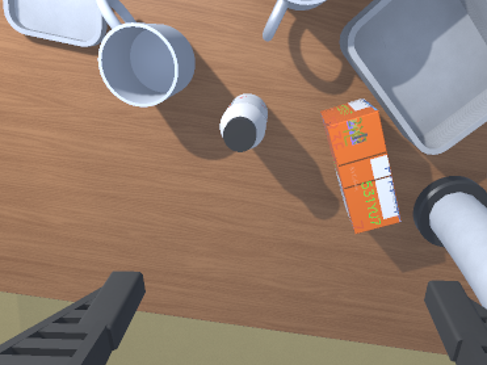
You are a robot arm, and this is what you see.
- Where does the mug located at (142, 57) sit laterally compared with the fingertips, in meters?
- 0.159 m left
- In the left-right direction, how far is the bin located at (437, 51) from the fingers, in meters?
- 0.158 m right
- left or right to line up w/ the bottle?
- left
- How much approach distance remains between the fingertips and the mug located at (142, 57), in meters?
- 0.371 m
- I want to know the distance between the gripper fingertips and the box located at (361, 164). Answer in meters.
- 0.311 m
- From the wrist camera view, how far is pixel (374, 244) from the fingertips, in meters?
- 0.440 m
- How big is the sideways gap from the hand to pixel (318, 235), and which way, in meters?
- 0.040 m right
